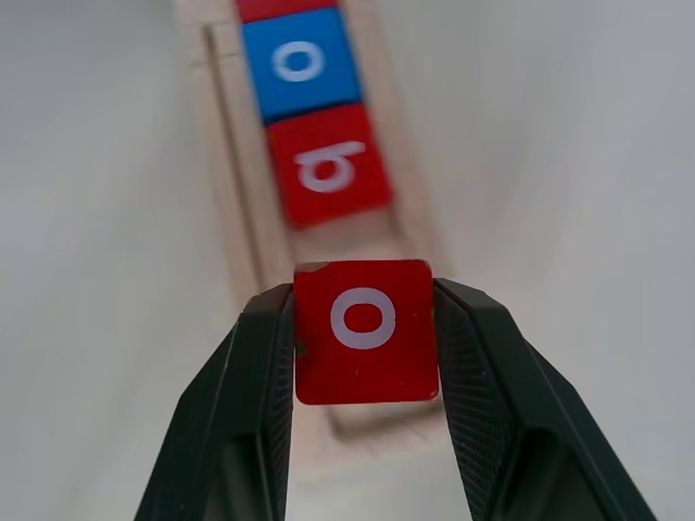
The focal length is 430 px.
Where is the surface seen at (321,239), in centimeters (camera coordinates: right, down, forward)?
(-0.6, -0.6, 12.0)

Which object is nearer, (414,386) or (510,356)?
(510,356)

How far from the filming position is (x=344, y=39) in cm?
12.5

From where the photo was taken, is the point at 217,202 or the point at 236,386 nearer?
the point at 236,386

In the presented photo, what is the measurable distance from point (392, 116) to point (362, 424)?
0.088 meters

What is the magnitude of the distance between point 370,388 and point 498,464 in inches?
1.42

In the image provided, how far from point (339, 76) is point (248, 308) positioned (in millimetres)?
76

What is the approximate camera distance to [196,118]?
0.137m

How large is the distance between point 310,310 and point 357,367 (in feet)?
0.053

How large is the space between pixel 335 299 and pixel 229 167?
0.053 meters

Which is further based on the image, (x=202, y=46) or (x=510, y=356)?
(x=202, y=46)

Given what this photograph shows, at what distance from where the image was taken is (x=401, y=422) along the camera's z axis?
0.114 metres

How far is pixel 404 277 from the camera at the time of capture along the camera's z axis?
0.312 ft

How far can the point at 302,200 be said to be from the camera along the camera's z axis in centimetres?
11.7

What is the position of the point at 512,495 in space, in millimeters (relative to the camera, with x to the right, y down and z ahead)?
(25, 34, 62)

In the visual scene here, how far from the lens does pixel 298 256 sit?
0.120 meters

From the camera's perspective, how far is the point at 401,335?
95 millimetres

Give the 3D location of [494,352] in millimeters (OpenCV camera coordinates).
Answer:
(24, 14, 67)

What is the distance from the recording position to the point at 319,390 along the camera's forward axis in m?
0.095

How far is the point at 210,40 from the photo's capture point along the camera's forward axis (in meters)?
0.127
